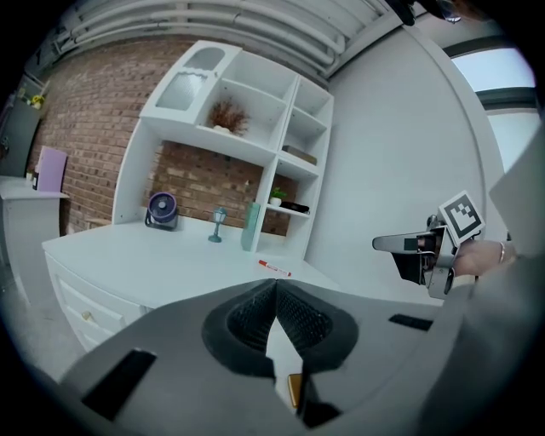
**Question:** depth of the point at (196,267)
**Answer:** 34.6 cm

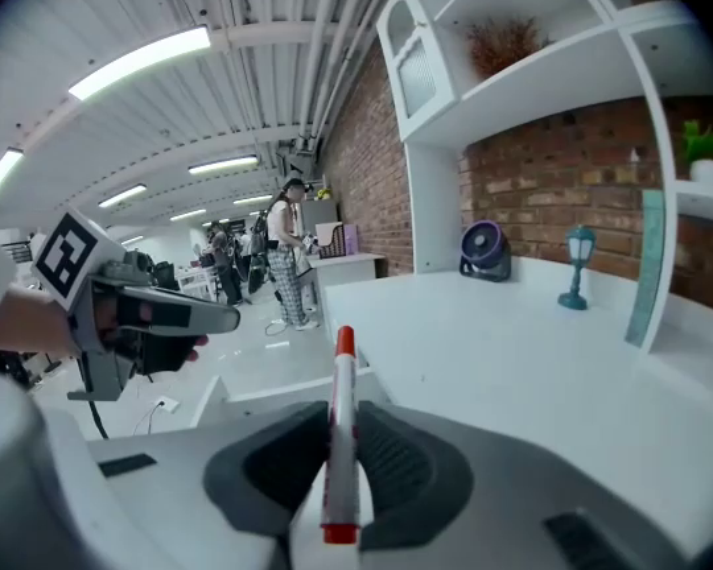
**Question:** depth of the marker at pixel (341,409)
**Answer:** 10.4 cm

